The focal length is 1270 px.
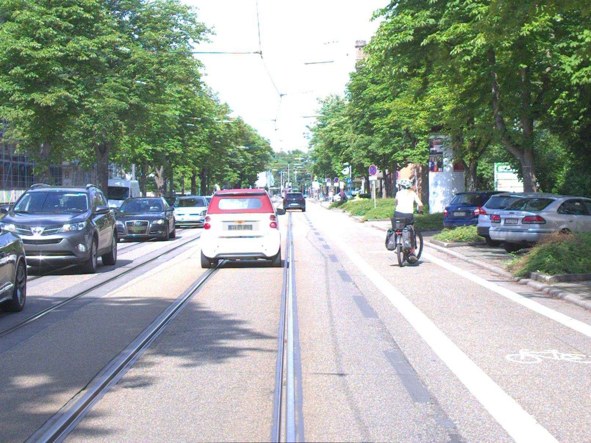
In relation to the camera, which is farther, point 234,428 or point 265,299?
point 265,299

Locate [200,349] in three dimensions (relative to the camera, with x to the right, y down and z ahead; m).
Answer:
(-0.91, 1.22, 12.19)

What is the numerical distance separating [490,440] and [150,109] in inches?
2196

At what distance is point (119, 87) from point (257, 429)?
2065 inches

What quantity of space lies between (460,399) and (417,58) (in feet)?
97.1

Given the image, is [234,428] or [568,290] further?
[568,290]

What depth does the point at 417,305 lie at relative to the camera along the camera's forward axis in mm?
16717

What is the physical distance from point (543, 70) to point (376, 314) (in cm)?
2740

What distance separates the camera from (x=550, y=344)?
12648 millimetres

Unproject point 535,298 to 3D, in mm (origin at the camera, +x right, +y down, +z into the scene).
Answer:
(3448, 1093, 18233)

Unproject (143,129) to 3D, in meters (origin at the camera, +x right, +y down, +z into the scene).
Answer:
(-8.13, -4.92, 67.68)

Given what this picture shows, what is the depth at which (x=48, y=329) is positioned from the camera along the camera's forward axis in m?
13.9

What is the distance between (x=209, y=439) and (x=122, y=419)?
0.93 meters

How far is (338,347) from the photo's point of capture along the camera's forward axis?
12347 millimetres

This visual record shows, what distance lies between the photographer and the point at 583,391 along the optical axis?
982 centimetres

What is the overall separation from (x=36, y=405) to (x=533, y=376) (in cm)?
415

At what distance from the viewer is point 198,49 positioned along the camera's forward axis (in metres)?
59.8

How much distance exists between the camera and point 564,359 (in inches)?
459

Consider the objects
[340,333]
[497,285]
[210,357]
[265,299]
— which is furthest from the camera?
[497,285]

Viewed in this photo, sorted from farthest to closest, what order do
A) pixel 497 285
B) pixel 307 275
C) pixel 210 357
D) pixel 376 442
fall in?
pixel 307 275
pixel 497 285
pixel 210 357
pixel 376 442

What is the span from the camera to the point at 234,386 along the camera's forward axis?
982 centimetres

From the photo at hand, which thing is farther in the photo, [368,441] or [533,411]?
[533,411]

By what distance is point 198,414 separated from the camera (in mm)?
8579
